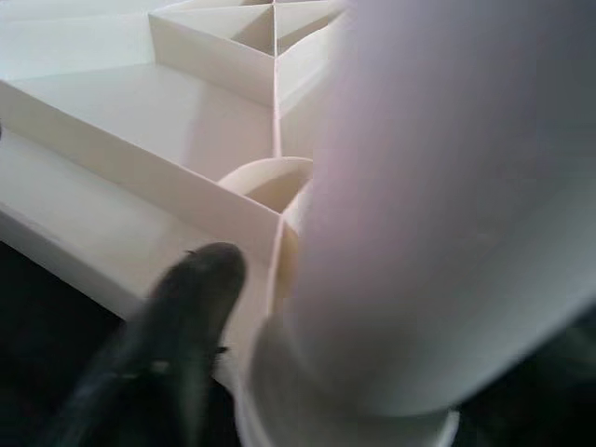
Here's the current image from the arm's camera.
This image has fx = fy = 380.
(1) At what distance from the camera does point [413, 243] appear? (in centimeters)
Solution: 6.5 centimeters
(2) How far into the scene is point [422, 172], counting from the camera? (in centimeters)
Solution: 6.4 centimeters
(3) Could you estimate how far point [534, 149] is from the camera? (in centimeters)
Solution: 7.5 centimeters
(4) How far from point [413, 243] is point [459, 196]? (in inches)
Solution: 0.4 inches
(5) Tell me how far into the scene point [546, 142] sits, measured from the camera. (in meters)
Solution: 0.074 meters
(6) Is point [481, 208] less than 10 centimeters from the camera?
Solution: yes
